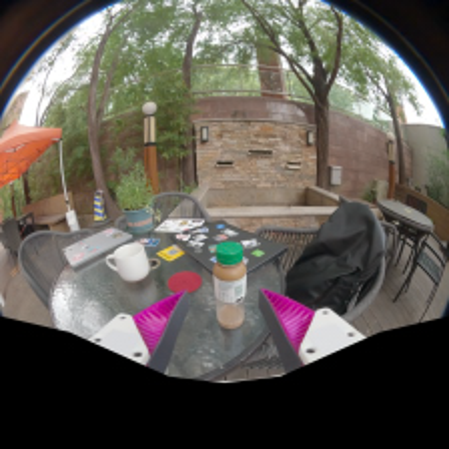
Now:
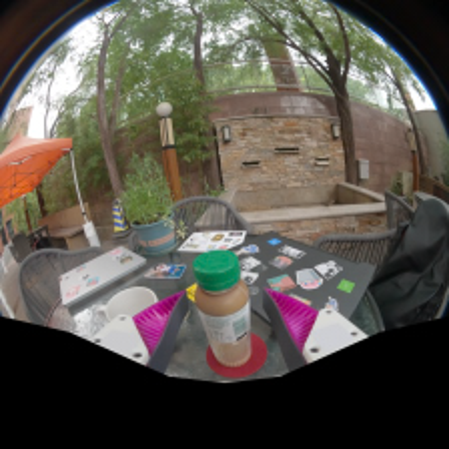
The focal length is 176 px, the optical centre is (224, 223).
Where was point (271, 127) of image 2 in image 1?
[247, 130]
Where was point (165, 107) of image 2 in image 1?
[150, 106]
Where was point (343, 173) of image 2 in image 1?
[314, 177]
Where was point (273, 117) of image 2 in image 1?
[251, 121]
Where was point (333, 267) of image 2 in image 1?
[254, 242]
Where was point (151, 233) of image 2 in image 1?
[136, 217]
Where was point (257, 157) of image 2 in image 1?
[231, 157]
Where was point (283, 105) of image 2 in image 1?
[262, 110]
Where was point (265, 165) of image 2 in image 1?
[238, 165]
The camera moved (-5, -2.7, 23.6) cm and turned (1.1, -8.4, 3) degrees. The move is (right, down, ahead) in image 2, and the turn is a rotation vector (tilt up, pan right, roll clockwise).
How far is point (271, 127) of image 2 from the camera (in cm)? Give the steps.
Same point in image 1: (247, 130)
Lens distortion: too large to triangulate
Depth: about 285.0 cm
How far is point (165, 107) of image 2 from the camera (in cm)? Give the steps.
Same point in image 1: (150, 106)
Lens distortion: too large to triangulate
Depth: about 206.5 cm
